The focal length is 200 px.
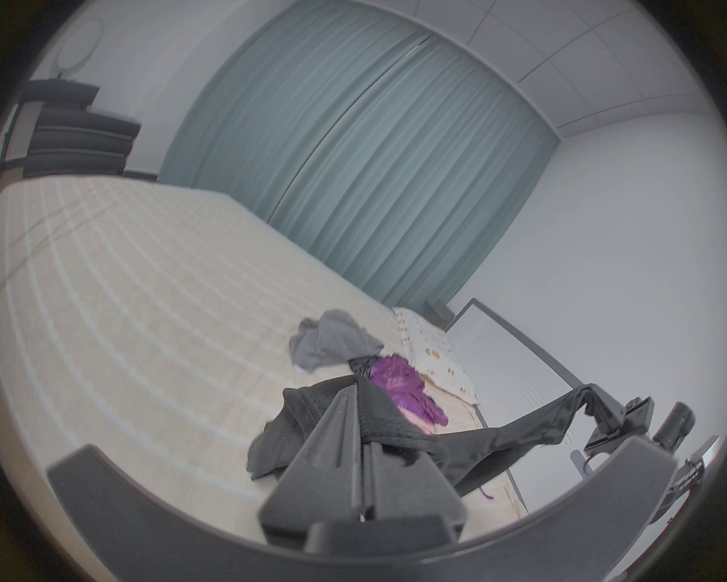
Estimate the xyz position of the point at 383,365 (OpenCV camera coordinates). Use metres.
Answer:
(0.061, 0.222, 0.561)

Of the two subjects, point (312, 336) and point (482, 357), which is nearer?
point (312, 336)

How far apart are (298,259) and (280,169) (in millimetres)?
951

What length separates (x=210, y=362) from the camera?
298 millimetres

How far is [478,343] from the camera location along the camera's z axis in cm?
107.9

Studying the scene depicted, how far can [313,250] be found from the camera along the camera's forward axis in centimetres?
159.6

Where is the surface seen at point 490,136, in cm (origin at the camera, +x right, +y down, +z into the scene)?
(111.8, -134.8, 124.5)

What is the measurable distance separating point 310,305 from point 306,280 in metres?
0.223

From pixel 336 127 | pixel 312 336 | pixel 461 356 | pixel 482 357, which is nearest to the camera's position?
pixel 312 336

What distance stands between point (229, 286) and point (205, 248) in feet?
0.693

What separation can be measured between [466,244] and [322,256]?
1.251 m

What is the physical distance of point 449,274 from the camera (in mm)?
1658

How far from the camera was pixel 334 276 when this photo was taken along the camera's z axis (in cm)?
123.5

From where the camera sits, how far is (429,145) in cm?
131.3

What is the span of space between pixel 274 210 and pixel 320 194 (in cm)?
42.3

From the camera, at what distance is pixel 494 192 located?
140.4 cm

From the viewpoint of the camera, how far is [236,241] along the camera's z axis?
0.743 meters

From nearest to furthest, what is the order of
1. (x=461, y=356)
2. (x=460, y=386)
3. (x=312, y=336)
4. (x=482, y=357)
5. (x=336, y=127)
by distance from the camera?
1. (x=312, y=336)
2. (x=460, y=386)
3. (x=482, y=357)
4. (x=461, y=356)
5. (x=336, y=127)

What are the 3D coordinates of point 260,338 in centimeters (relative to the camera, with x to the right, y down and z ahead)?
(-25.0, 11.5, 43.8)

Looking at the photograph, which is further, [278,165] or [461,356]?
[278,165]

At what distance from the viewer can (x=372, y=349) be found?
0.604 meters

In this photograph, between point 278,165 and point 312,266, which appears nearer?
point 312,266

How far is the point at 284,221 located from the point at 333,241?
457 mm
